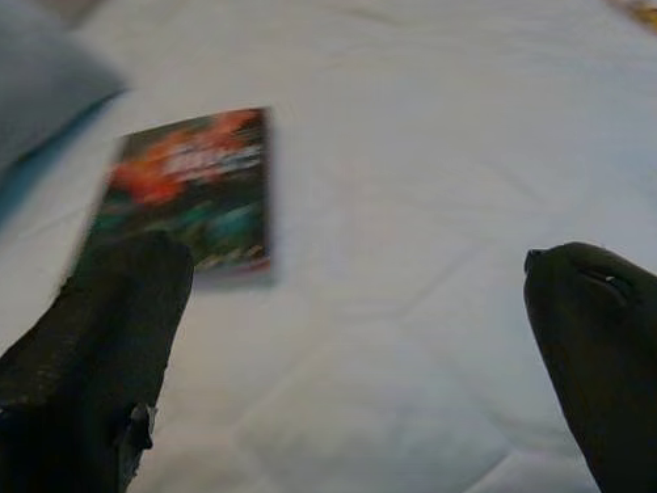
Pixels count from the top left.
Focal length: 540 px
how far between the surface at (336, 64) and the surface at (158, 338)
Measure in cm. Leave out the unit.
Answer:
55.9
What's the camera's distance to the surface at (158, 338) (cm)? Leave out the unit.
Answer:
8.4
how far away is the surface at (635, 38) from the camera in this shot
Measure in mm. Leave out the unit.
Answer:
563
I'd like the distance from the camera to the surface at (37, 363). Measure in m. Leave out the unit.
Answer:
0.062
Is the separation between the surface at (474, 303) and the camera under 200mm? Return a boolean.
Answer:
false
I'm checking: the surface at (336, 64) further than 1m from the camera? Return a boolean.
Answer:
false
